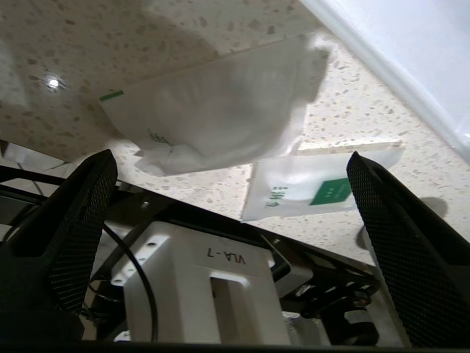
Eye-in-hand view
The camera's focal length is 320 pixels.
(1) how long is the thing, the plain sachet at (216, 117)
Solution: about 3.9 inches
(2) Say how far the green-square sachet at (319, 191) is from the plain sachet at (216, 117).
Solution: about 3.7 inches
(3) Please report the distance between the lens and the green-square sachet at (319, 191).
Solution: about 8.3 inches
